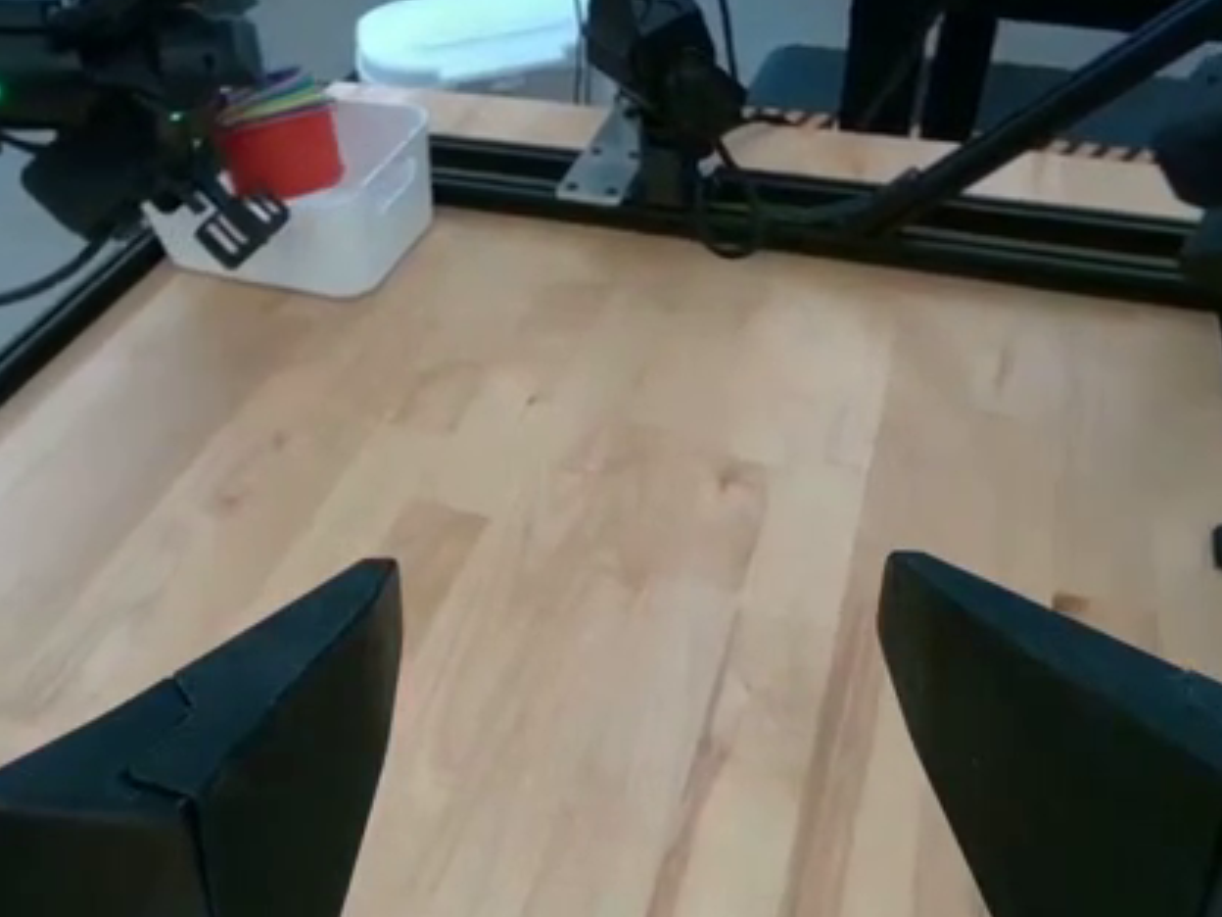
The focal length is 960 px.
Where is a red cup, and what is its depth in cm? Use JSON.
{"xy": [277, 151], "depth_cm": 57.3}
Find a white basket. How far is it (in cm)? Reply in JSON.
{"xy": [351, 233], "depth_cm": 63.5}
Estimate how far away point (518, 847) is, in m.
0.389
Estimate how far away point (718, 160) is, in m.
0.707
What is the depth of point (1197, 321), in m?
0.585
